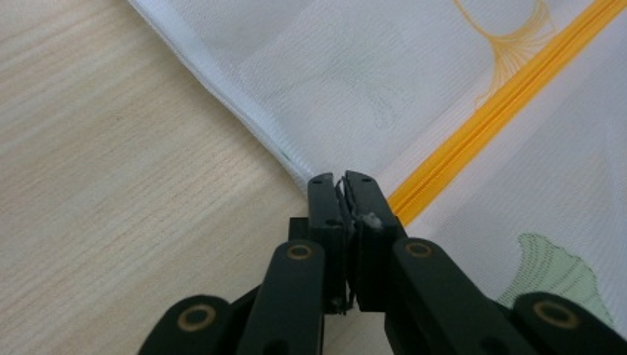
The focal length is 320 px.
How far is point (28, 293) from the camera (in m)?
0.095
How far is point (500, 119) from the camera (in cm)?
13.8
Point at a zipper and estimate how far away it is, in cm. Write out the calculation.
Position in the image: (503, 96)
Opposite edges: (496, 93), (515, 113)
Size in pixels = √((515 − 496)² + (113 − 93)²) = 28 px
Real size ≈ 1.3 cm
Depth = focal length × real size ÷ size in pixels = 320 × 1.3 ÷ 28 = 14.9 cm
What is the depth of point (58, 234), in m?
0.100
